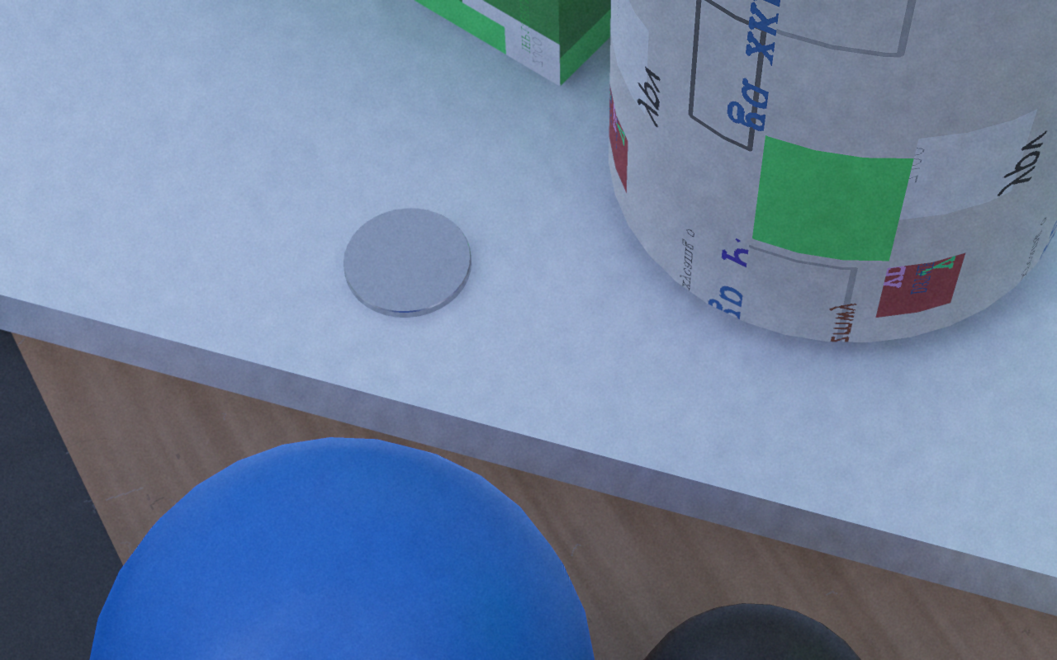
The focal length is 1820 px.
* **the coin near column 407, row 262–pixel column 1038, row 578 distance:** 12.1 cm
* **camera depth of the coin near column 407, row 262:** 32.9 cm
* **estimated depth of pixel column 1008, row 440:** 30.8 cm
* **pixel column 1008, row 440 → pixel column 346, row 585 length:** 13.0 cm
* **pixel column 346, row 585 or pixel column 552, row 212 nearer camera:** pixel column 346, row 585
